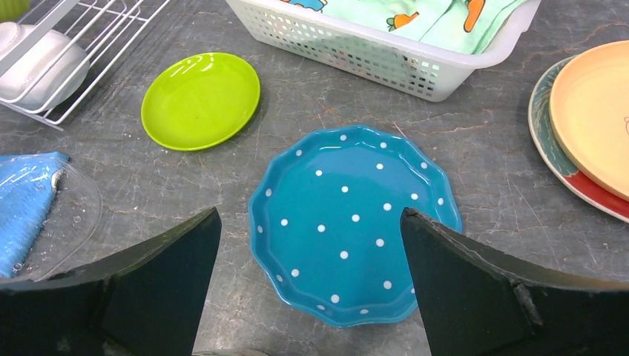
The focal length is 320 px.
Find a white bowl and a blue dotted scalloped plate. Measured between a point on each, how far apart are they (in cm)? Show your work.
White bowl: pixel (16, 79), depth ≈ 36.2 cm
Blue dotted scalloped plate: pixel (341, 183), depth ≈ 33.2 cm
Offset across the image ≈ 38.5 cm
Depth offset = 36.2 − 33.2 = 3.0 cm
Distance = √(offset across the image² + depth offset²) = √(38.5² + 3.0²) = 38.6 cm
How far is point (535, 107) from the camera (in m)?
0.33
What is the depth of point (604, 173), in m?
0.30
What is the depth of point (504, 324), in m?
0.07
